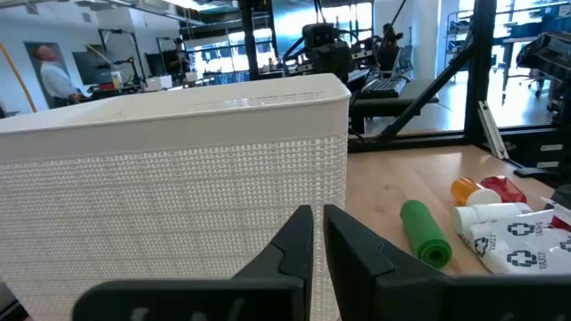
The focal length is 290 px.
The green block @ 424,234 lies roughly 29.5 centimeters from the fingertips.
